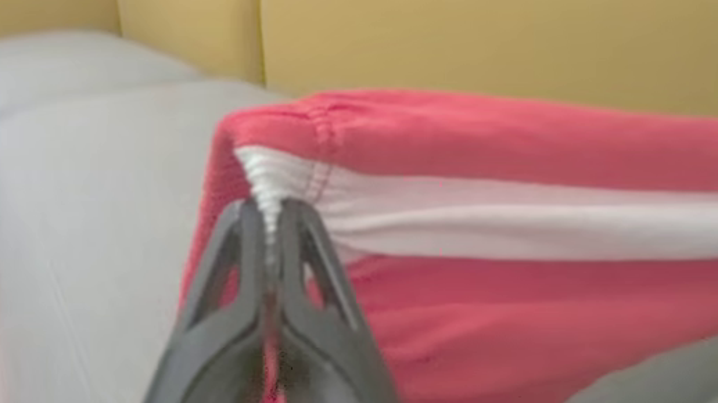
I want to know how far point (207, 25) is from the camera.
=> 164.1 centimeters
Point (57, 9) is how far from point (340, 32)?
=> 157.4 centimeters
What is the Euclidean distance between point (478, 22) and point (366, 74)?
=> 27.4 centimeters
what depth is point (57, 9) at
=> 229.2 centimeters
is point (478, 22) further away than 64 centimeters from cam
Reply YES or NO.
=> YES
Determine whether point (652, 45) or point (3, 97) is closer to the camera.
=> Point (652, 45)
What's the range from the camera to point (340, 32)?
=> 118.5 centimeters
